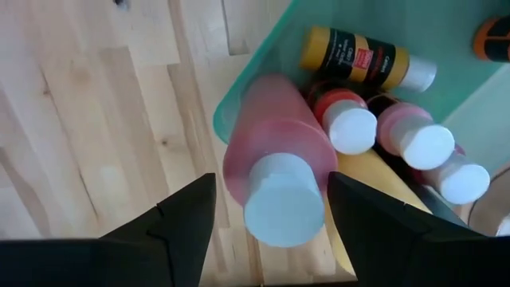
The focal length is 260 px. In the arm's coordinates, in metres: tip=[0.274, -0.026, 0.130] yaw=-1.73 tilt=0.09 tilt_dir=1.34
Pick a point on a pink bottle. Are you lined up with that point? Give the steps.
Pink bottle: at (275, 171)
Spot straight below the gripper: (278, 185)
Gap right in the image ≈ -0.002 m
Gap up in the image ≈ 0.016 m
Image right, in the arm's axes = (cos(yaw), sin(yaw)) = (cos(-1.73), sin(-1.73)) = (-0.159, -0.987)
Image up, in the arm's axes = (-sin(yaw), cos(yaw)) = (0.987, -0.159)
Move = gap right × image right + gap up × image up = -0.002 × (-0.159, -0.987) + 0.016 × (0.987, -0.159) = (0.016, -0.001) m
Target = tip + move = (0.274, -0.026) + (0.016, -0.001) = (0.290, -0.027) m
Distance to move = √(0.016² + (-0.001)²) = 0.016 m
Lined up (within 0.02 m)? 0.016 < 0.02, so yes
